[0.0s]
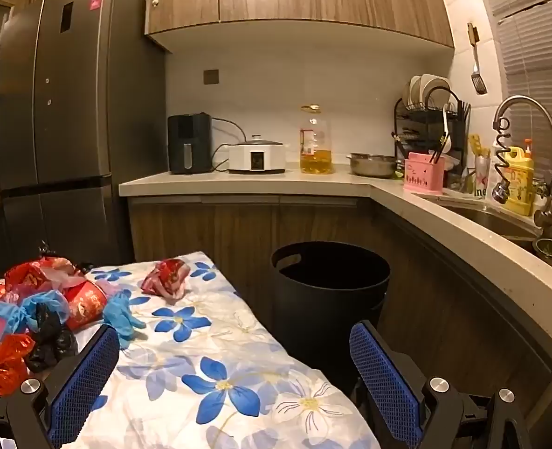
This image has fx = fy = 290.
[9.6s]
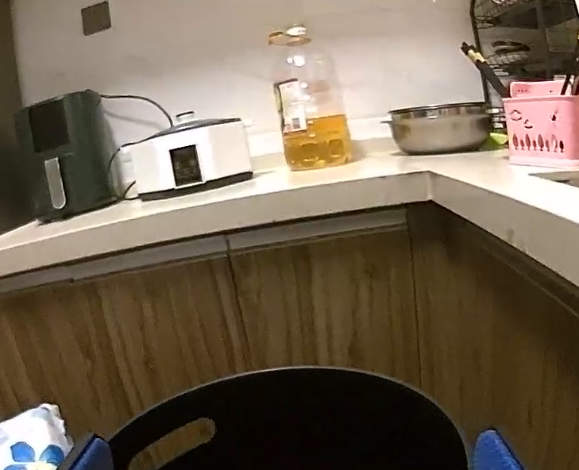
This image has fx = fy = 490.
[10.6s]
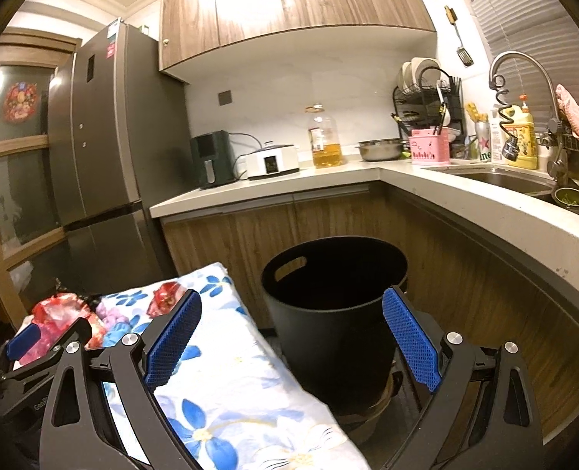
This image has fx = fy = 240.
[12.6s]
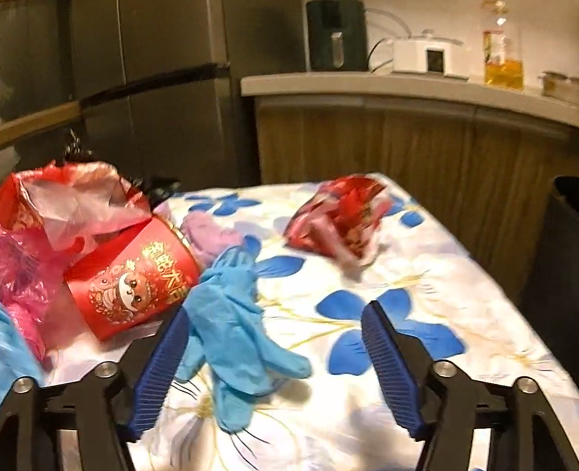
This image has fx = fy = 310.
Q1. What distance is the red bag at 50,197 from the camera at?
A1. 0.145 metres

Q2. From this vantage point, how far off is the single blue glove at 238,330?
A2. 0.149 metres

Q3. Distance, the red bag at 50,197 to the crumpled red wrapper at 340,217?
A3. 0.210 metres

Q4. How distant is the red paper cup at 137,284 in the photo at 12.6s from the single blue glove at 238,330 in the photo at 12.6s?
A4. 0.073 metres

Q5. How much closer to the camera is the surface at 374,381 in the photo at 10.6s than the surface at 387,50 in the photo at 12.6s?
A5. 0.672 metres

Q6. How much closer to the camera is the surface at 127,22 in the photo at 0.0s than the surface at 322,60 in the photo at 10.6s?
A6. 0.235 metres

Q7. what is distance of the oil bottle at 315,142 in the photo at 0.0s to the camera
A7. 1.313 metres

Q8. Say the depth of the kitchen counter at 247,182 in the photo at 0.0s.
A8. 1.019 metres

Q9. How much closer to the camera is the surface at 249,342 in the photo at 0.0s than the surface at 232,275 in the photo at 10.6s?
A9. 0.612 metres

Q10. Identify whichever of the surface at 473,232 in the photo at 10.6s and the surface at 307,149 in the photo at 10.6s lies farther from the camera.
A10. the surface at 307,149 in the photo at 10.6s

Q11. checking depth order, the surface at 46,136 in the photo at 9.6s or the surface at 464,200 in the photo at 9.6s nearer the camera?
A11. the surface at 464,200 in the photo at 9.6s

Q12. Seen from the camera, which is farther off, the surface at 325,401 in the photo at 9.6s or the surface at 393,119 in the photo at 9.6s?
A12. the surface at 393,119 in the photo at 9.6s

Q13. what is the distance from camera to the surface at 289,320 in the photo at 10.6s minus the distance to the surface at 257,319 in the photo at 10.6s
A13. -0.817 metres

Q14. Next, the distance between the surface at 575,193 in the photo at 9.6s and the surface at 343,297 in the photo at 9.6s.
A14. 0.453 metres

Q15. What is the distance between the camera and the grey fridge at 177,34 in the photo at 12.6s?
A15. 0.670 metres

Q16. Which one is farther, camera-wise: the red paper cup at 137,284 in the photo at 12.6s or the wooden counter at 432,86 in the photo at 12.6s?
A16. the wooden counter

